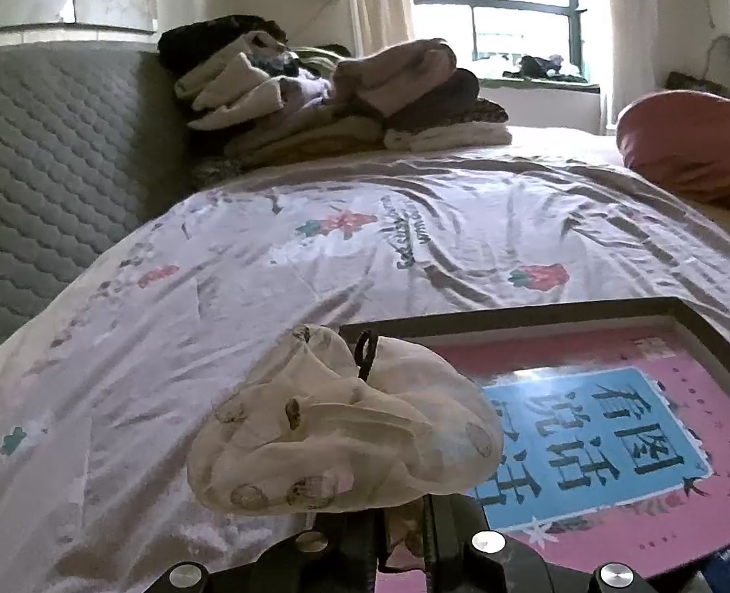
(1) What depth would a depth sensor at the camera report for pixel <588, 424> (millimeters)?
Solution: 225
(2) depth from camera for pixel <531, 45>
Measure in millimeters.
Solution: 2837
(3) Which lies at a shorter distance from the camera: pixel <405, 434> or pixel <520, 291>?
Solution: pixel <405, 434>
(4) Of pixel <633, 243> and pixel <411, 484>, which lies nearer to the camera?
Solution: pixel <411, 484>
